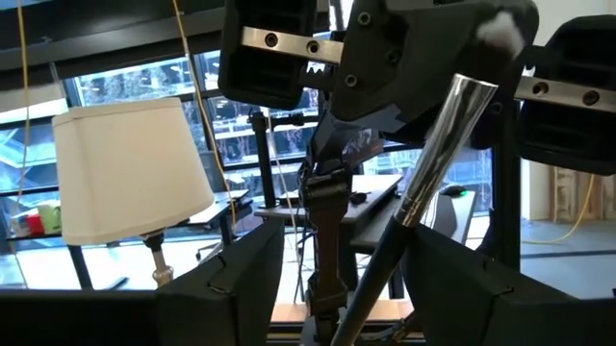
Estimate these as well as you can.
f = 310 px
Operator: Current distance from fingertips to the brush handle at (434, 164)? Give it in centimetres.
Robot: 4.5 cm
